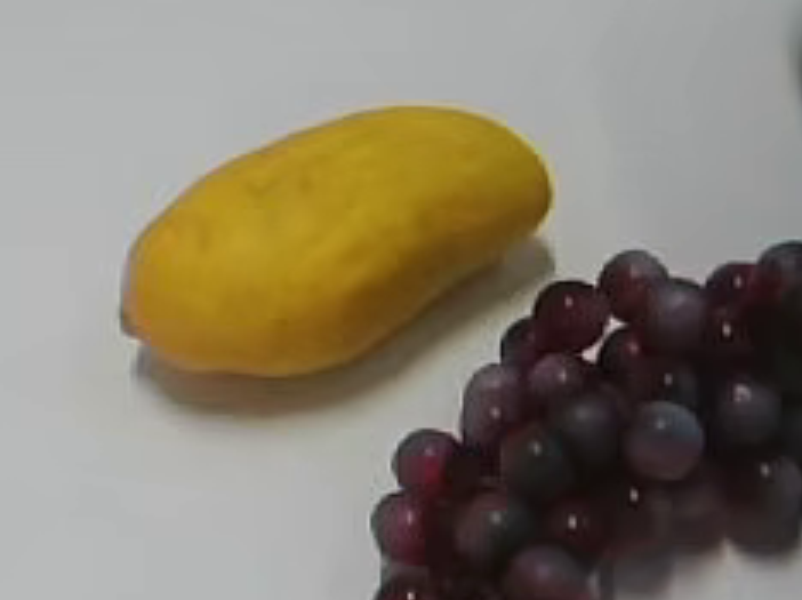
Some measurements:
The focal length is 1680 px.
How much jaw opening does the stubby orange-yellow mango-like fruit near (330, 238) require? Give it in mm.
60 mm
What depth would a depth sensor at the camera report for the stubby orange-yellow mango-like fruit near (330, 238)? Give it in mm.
418 mm
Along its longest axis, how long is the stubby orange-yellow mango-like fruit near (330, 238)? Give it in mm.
113 mm
